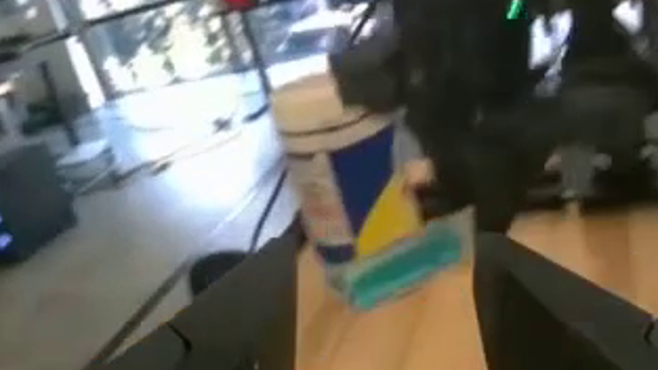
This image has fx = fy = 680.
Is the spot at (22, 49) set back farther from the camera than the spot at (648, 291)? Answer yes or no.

Yes.

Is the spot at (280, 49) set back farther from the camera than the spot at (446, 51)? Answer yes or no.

Yes.

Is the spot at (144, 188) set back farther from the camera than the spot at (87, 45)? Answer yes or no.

No.

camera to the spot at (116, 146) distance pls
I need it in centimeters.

482

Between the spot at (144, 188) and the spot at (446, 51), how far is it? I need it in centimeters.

397

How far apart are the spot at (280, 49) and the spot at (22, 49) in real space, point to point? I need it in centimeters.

178

